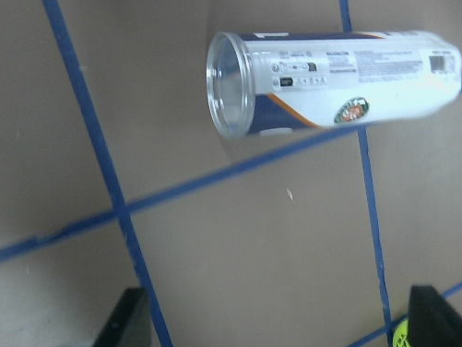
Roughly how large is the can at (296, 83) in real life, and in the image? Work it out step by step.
True span ≈ 21.8 cm
Edges: (206, 85), (460, 82)
Apparent span = √((460 − 206)² + (85 − 82)²) = 254 px
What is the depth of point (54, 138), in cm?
31.4
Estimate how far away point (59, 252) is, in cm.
33.2
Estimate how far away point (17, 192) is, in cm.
31.2
